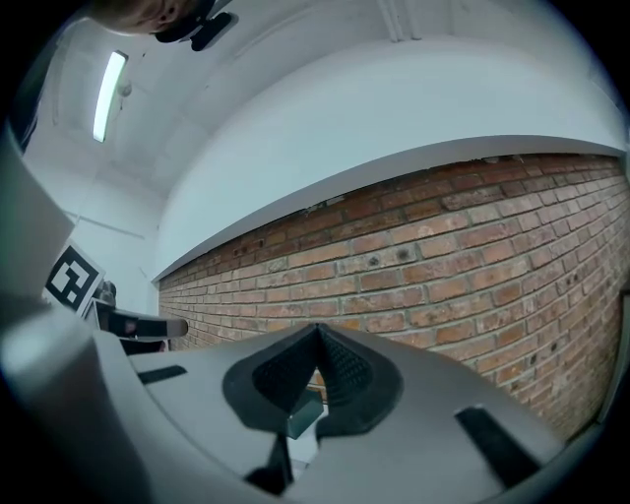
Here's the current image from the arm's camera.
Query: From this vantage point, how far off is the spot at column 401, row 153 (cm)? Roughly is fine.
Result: 31 cm
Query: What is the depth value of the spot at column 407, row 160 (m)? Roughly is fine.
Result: 0.33 m
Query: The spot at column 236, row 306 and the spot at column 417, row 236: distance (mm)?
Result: 792 mm
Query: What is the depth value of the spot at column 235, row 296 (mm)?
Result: 666 mm
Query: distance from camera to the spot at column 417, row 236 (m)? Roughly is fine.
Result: 0.38 m
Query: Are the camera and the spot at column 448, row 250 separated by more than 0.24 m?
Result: Yes
